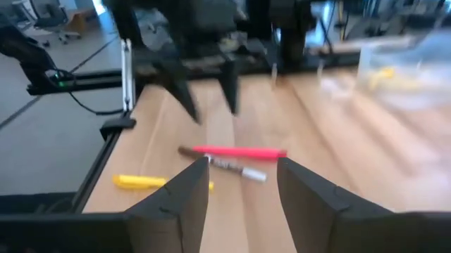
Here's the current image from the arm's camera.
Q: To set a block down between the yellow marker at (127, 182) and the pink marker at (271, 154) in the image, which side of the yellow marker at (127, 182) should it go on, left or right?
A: right
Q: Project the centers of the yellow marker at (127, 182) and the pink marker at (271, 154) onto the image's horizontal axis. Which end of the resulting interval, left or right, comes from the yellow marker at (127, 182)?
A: left
